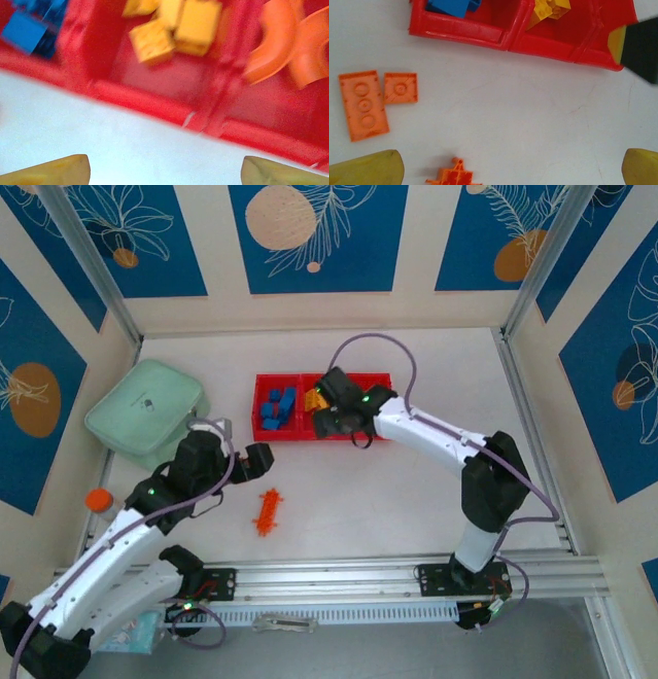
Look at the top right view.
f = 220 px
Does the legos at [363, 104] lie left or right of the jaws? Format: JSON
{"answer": "left"}
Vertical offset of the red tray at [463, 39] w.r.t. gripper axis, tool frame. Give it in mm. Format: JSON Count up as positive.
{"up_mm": 3}
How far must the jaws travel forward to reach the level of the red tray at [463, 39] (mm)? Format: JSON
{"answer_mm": 180}
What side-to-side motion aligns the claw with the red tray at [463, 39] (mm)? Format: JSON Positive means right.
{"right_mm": -55}
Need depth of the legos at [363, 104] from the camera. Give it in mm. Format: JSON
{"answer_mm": 210}
